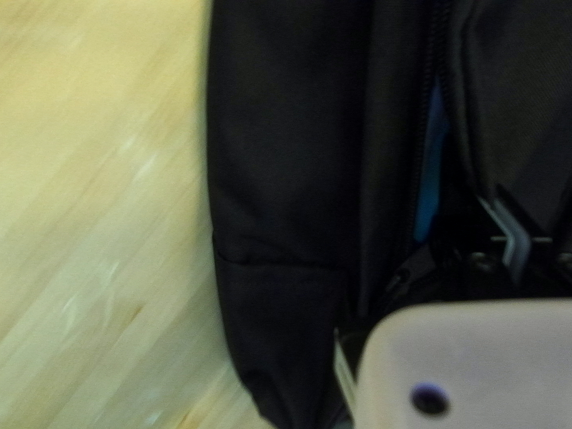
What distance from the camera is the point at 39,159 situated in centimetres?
15.6

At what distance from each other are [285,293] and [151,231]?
0.261 ft

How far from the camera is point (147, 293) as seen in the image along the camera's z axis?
229 millimetres

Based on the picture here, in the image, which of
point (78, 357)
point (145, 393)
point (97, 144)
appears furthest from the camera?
point (145, 393)

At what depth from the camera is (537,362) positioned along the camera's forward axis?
0.234 ft

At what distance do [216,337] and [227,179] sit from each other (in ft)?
0.455

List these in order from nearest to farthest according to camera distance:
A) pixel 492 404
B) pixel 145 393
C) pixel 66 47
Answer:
pixel 492 404
pixel 66 47
pixel 145 393

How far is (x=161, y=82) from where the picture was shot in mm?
171

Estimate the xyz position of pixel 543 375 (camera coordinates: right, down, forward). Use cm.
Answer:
(4.4, 2.7, 6.9)

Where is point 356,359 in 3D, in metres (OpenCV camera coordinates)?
(0.017, 0.034, 0.098)

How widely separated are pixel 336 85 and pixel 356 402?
140 millimetres

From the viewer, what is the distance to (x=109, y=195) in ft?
0.602

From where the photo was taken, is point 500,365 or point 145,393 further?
point 145,393

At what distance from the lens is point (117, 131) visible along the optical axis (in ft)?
0.558

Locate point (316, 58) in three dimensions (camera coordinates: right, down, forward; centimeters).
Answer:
(1.4, -6.9, 18.3)

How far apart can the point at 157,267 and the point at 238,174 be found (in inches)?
2.67

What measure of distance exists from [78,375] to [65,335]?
0.033 m

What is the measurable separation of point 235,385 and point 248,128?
245 millimetres

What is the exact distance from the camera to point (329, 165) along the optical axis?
0.202 m

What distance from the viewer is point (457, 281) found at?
11.1 centimetres

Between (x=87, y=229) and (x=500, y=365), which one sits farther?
(x=87, y=229)

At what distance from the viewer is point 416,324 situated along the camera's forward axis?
0.279 feet

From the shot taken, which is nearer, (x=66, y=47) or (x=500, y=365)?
(x=500, y=365)
